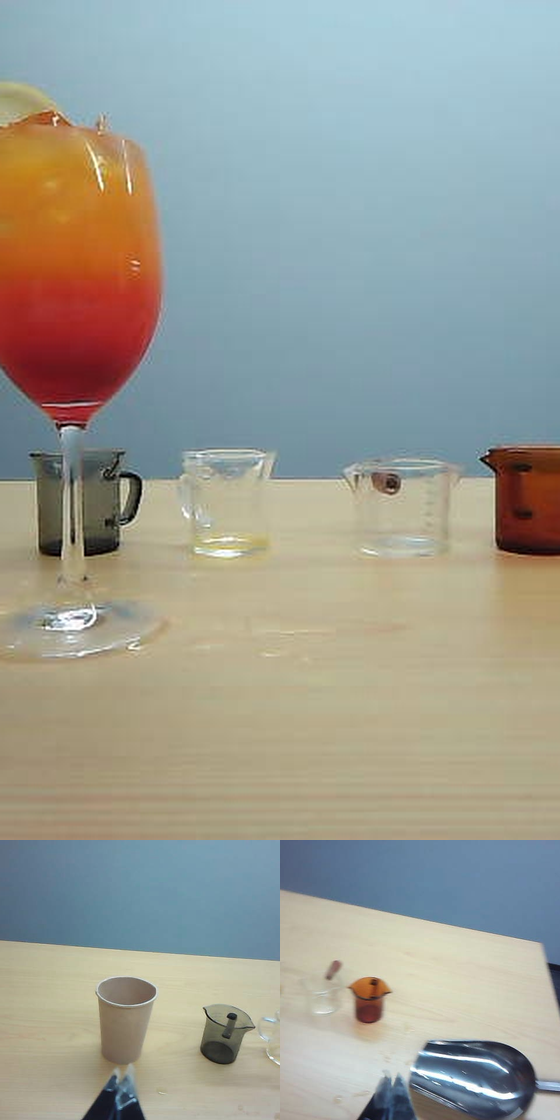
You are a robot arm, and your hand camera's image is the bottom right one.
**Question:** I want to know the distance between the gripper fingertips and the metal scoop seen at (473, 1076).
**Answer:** The gap is 31.6 cm.

